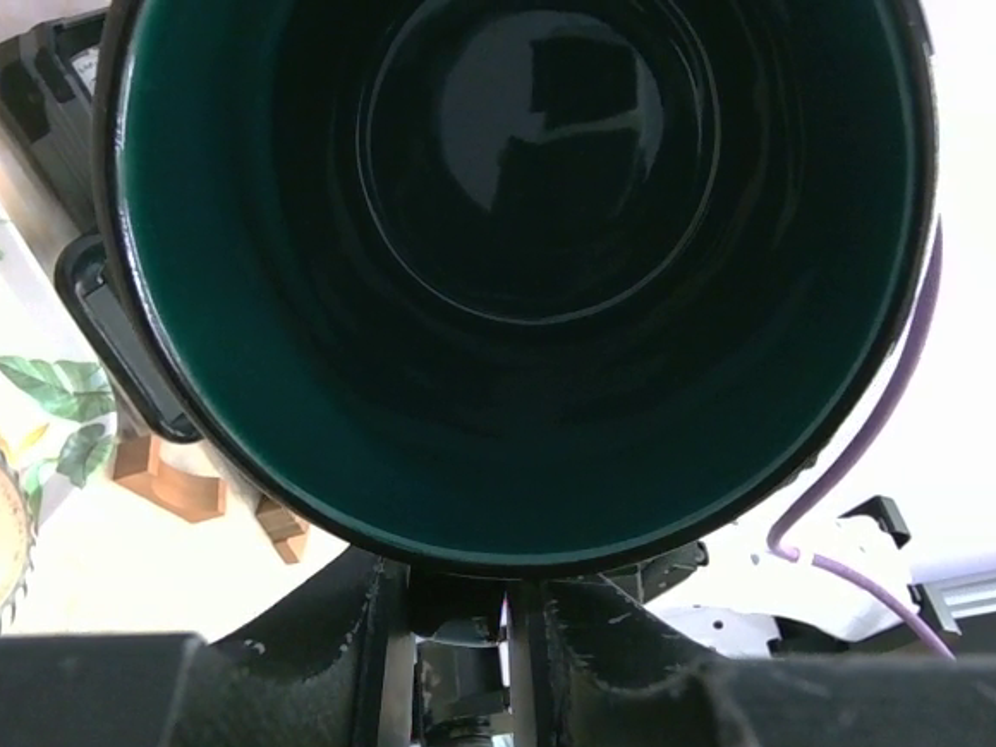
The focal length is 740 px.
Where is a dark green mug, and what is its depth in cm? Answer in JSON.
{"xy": [516, 236], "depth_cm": 13.3}
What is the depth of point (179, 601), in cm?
45.7
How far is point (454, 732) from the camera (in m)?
0.539
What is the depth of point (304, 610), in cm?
8.6
